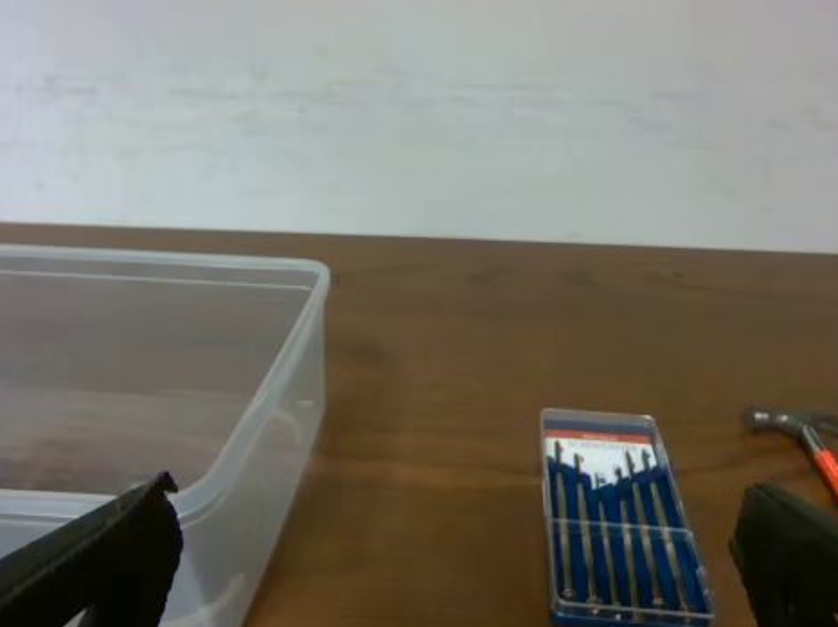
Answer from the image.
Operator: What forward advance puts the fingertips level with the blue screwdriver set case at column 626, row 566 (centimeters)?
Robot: 12.6cm.
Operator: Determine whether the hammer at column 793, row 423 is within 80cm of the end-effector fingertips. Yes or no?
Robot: Yes.
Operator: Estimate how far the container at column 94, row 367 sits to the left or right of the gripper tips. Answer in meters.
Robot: Left by 0.230m.
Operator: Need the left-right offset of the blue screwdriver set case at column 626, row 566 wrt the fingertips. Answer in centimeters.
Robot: Right by 8.1cm.
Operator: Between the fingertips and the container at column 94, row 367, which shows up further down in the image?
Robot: The fingertips.
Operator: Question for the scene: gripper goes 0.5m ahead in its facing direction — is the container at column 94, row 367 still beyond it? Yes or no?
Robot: No.
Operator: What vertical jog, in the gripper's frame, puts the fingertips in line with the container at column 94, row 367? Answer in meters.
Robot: Down by 0.111m.
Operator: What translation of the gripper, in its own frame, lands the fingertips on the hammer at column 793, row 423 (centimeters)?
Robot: Right by 21.2cm, down by 13.8cm and forward by 23.2cm.
